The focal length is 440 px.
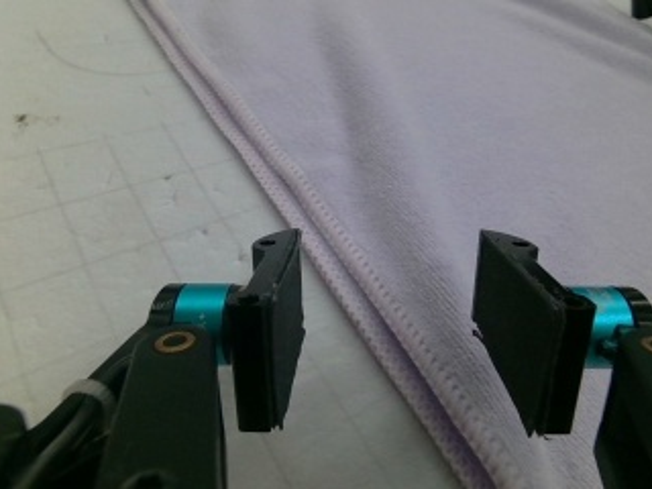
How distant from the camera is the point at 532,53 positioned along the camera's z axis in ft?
0.889

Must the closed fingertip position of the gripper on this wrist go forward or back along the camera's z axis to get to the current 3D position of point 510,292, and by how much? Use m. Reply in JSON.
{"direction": "back", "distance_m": 0.028}

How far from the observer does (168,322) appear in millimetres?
76

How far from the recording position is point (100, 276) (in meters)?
0.121

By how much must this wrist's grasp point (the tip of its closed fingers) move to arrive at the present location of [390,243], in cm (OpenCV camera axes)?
(0.6, -0.8, 2.7)

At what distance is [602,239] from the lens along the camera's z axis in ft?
0.575

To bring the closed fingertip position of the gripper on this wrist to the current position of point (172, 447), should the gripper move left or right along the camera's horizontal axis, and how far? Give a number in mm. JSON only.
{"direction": "left", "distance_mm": 32}

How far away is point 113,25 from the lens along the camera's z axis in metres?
0.194

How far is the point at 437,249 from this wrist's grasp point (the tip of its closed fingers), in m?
0.036

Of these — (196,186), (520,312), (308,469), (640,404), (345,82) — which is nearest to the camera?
(640,404)

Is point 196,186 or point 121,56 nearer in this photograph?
point 196,186

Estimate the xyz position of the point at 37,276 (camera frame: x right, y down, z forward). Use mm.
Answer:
(-74, 8, 117)

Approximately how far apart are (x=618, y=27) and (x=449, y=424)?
37.8 cm

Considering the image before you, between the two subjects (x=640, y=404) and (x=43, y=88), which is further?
(x=43, y=88)

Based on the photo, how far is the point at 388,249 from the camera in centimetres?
13.8

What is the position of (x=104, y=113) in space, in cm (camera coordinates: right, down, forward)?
(-7.8, -4.7, 16.0)

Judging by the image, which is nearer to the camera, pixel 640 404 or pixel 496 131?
pixel 640 404

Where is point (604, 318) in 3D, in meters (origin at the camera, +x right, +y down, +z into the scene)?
(0.048, 0.013, 0.074)

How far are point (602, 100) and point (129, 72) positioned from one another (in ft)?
0.832

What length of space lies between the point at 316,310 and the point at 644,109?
25.9 centimetres

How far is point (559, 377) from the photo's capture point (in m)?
0.071

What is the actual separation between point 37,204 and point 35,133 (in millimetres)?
32

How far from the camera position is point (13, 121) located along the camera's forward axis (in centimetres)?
14.9

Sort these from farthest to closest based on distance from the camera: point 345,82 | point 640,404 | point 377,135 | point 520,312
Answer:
point 345,82, point 377,135, point 520,312, point 640,404

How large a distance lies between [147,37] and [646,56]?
34.1 centimetres

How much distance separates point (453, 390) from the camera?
0.315 feet

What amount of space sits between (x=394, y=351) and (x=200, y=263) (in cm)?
6.0
